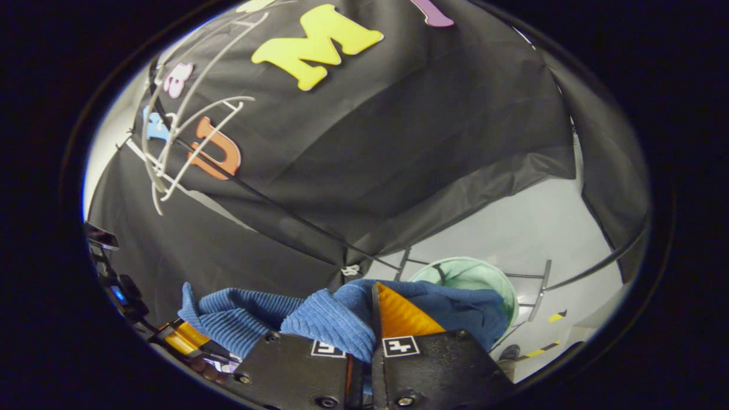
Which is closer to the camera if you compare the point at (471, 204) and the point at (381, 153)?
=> point at (381, 153)
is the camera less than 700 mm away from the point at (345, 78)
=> yep
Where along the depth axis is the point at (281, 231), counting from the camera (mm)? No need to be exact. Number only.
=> 997
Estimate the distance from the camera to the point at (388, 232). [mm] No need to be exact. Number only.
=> 1263
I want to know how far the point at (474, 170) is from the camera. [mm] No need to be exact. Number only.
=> 880
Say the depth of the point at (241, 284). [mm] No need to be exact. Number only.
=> 875
